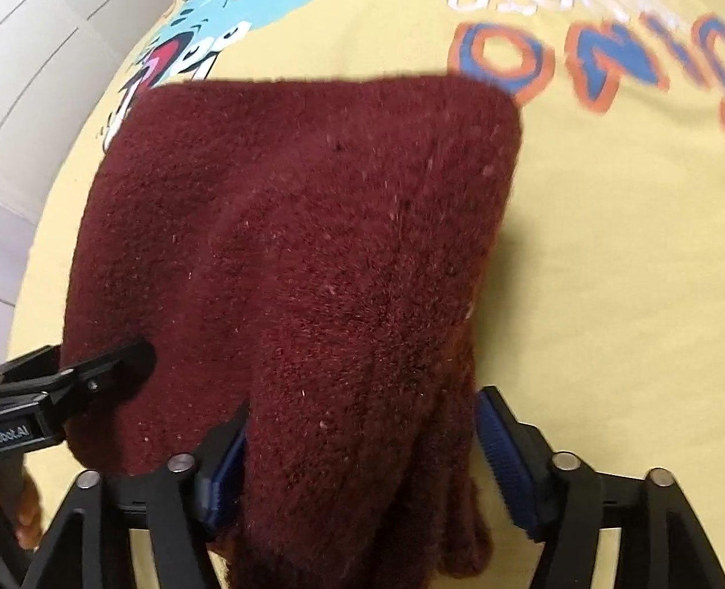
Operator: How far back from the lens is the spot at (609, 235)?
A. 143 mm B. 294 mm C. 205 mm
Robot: A. 143 mm
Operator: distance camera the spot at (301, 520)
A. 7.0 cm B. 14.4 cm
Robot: A. 7.0 cm
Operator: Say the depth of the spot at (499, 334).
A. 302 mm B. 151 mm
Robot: B. 151 mm
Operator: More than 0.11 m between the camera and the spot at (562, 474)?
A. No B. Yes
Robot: A. No
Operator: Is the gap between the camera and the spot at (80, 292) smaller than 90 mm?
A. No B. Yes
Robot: A. No
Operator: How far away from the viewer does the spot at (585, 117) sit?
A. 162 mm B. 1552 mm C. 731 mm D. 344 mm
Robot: A. 162 mm
